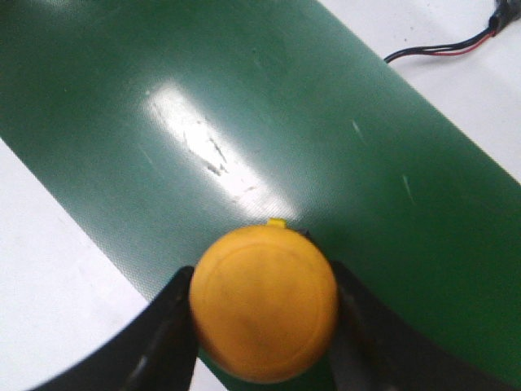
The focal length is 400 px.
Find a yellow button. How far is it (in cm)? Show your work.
Position in the image: (264, 300)
Edges: (194, 318), (336, 288)
Size in the image = √((336 - 194)² + (318 - 288)²) = 145 px
True size ≈ 3.5 cm
Depth = focal length · true size / size in the image = 400 · 3.5 / 145 = 9.7 cm
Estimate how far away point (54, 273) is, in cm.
24.9
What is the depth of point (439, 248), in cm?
16.9
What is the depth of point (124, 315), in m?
0.244
